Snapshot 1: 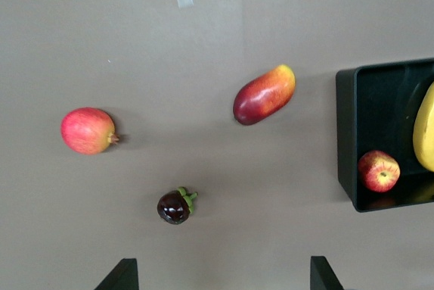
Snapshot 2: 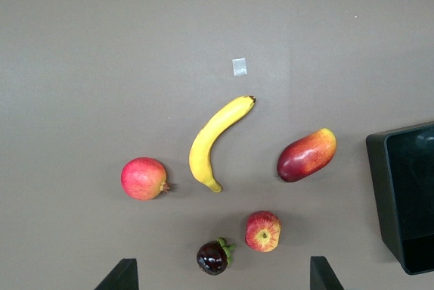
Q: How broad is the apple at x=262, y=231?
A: 6.0 cm.
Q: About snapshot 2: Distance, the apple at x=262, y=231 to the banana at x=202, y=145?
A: 18.4 cm.
